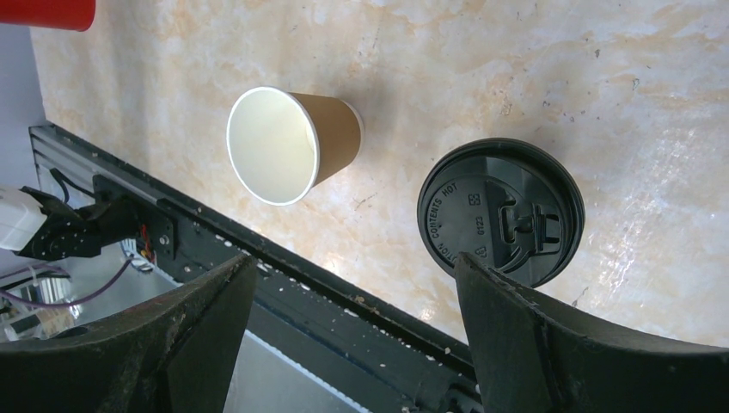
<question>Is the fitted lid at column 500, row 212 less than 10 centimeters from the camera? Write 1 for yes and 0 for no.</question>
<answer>0</answer>
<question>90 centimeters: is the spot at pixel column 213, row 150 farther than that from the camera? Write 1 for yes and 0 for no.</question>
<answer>0</answer>
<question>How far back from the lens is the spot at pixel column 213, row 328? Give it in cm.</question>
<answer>10.6 centimeters</answer>
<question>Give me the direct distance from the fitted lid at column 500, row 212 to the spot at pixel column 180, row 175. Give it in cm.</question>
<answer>43.4 centimeters</answer>
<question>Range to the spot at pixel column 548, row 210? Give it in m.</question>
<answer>0.182 meters</answer>
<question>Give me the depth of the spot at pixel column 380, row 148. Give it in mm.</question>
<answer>332 millimeters</answer>
